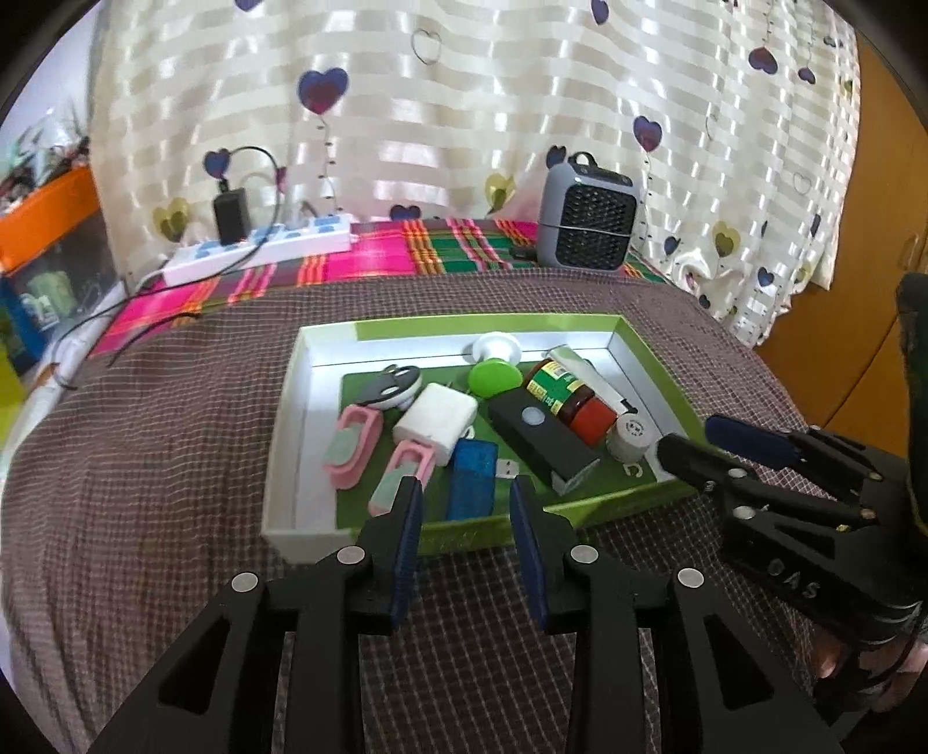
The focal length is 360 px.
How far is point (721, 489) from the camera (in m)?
0.103
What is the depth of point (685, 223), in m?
0.524
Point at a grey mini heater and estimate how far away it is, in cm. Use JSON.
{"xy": [586, 218], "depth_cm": 33.3}
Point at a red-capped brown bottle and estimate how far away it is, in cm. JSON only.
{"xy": [572, 401], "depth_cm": 19.5}
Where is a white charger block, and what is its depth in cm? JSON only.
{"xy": [435, 421], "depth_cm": 18.7}
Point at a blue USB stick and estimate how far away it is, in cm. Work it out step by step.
Location: (473, 479)
Opposite edges: (449, 478), (495, 482)
Size in the image = √((495 − 449)² + (482 − 478)²) = 46 px
Physical size ≈ 2.2 cm
Distance from the camera = focal length × physical size ÷ size in the image = 360 × 2.2 ÷ 46 = 17.2 cm
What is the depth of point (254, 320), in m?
0.263
